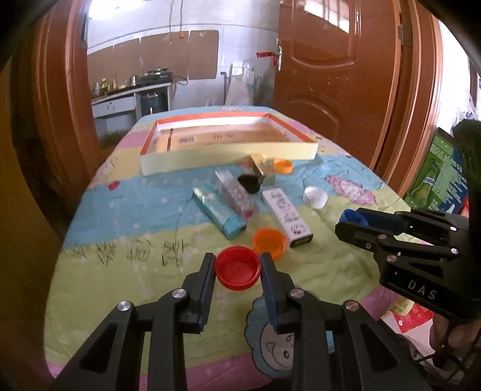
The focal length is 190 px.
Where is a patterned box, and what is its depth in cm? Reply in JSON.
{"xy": [238, 193], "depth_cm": 19.7}
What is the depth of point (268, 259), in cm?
10.6
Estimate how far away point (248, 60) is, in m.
1.671
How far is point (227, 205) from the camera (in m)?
0.192
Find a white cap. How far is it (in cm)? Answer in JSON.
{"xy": [314, 196], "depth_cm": 21.1}
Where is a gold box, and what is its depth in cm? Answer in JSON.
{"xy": [261, 168], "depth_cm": 24.3}
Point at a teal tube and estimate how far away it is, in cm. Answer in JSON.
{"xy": [217, 215], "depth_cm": 18.2}
